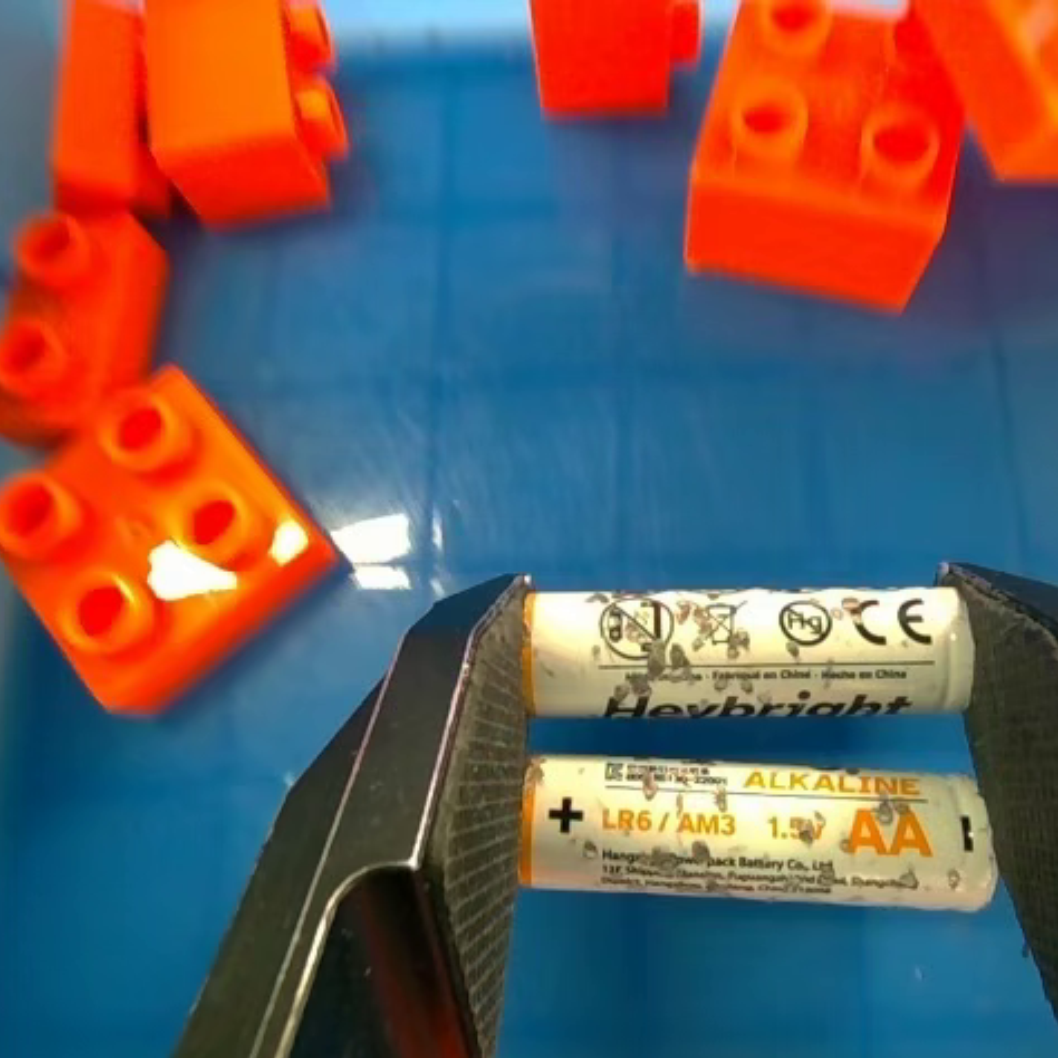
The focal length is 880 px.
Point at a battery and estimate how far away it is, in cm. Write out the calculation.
Position in the image: (608, 824)
Edges: (756, 897), (763, 766)
Apparent size = sqrt((763 - 756)**2 + (897 - 766)**2) = 131 px
Real size ~ 1.4 cm
Depth = focal length * real size / apparent size = 880 * 1.4 / 131 = 9.4 cm
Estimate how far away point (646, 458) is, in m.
0.117
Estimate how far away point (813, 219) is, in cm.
11.2
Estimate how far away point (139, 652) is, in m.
0.102
